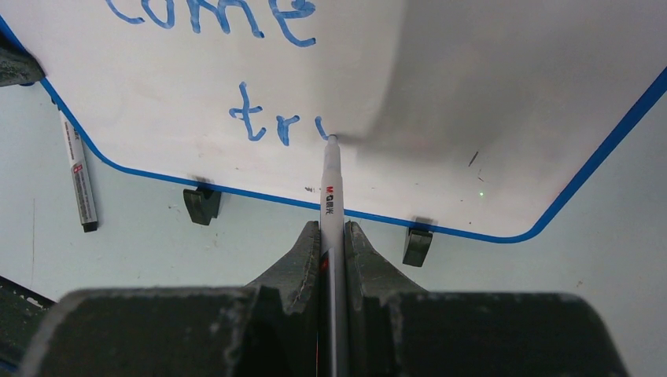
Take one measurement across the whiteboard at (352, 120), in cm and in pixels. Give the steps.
True size ~ 30.5 cm
Endpoints: (71, 120), (639, 120)
Apparent size = 639 - 71 = 568 px
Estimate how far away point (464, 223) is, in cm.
20.8
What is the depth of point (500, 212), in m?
0.19
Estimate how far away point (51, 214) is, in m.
0.28
